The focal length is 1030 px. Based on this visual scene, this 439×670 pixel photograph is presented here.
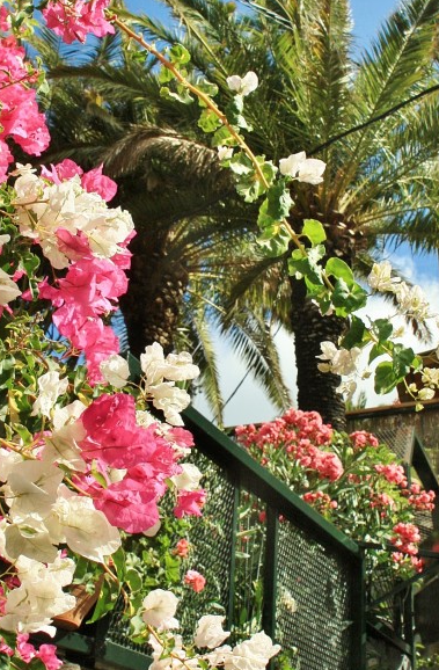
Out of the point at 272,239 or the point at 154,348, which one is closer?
the point at 154,348

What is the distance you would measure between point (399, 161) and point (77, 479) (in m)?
10.4

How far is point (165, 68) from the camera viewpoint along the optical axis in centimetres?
257

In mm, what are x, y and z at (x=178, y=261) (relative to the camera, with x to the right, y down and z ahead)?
(-459, -837, 11669)

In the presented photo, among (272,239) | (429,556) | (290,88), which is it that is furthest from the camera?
(290,88)

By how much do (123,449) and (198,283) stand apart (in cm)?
1381

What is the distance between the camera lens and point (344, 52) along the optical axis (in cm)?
1077

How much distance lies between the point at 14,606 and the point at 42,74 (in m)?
1.21

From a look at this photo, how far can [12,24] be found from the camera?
222 cm

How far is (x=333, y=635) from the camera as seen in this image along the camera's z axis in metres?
5.50

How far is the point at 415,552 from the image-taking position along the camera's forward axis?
256 inches

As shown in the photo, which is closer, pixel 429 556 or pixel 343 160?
pixel 429 556

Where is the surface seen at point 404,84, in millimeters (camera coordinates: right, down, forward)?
(1959, -2651, 10776)

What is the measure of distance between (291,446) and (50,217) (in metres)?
5.73

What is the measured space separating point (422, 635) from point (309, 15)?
23.4 ft

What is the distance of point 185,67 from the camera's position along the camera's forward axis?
272 cm

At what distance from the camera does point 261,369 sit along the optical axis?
15770 millimetres

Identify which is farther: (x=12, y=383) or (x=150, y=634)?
(x=150, y=634)

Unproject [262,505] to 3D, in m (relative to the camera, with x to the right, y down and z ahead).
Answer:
(0.22, 0.88, 5.29)

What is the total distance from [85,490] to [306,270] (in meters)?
1.07

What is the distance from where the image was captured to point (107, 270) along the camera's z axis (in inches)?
68.6

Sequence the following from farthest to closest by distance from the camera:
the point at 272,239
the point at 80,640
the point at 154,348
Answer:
the point at 80,640
the point at 272,239
the point at 154,348

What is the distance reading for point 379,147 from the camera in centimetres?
1112
